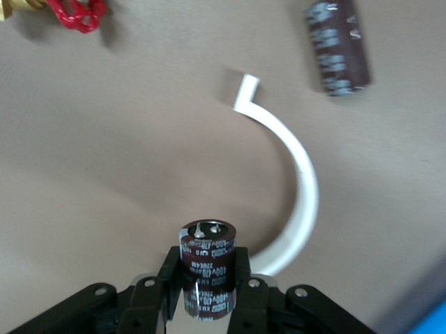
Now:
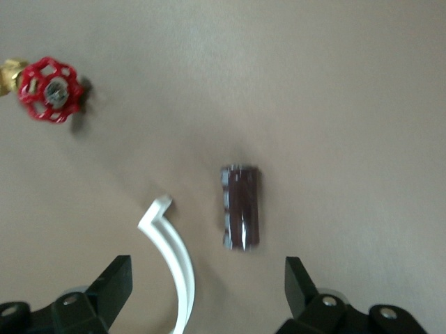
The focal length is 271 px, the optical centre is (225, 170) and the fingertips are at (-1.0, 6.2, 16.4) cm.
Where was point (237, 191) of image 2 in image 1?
[340, 21]
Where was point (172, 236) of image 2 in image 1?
[270, 114]
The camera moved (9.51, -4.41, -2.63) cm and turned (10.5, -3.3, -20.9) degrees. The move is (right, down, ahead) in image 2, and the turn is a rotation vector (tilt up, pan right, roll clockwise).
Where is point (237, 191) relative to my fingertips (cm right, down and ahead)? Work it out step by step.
Match in image 1: (340, 21)
Lens distortion: small
With the camera's turn undone = (340, 21) rotated by (-10.5, 3.3, 20.9) degrees = (386, 126)
Parallax in x = 386 - 237 = 149 px
Pixels from centre = 386 - 225 = 161 px
Depth = (focal length · move right - pixels from centre · move ahead) / parallax = (271 · 9.51 - 161 · (-2.63)) / 149 = (2577.21 - (-423.43)) / 149 = 3000.64 / 149 = 20.1 cm
Right of the camera = (x - centre x) · depth / focal length = (237 - 225) · 20.1 / 271 = 0.9 cm
Down from the camera = (y - centre y) · depth / focal length = (191 - 170) · 20.1 / 271 = 1.6 cm
Offset = (right, down, depth) - fingertips = (0.9, 1.6, 20.1) - (-1.0, 6.2, 16.4) = (1.9, -4.6, 3.7) cm
Between the fingers? no
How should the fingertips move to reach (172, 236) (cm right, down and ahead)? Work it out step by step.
Match in image 1: (270, 114)
Lens distortion: small
With the camera's turn undone = (270, 114) rotated by (-10.5, 3.3, 20.9) degrees = (293, 185)
Parallax in x = 293 - 172 = 121 px
Pixels from centre = 293 - 225 = 68 px
Depth = (focal length · move right - pixels from centre · move ahead) / parallax = (271 · 9.51 - 68 · (-2.63)) / 121 = (2577.21 - (-178.84)) / 121 = 2756.05 / 121 = 22.8 cm
Right of the camera ≈ -4.5 cm
Down from the camera ≈ 5.7 cm
Offset = (right, down, depth) - fingertips = (-4.5, 5.7, 22.8) - (-1.0, 6.2, 16.4) = (-3.5, -0.5, 6.4) cm
Between the fingers? no
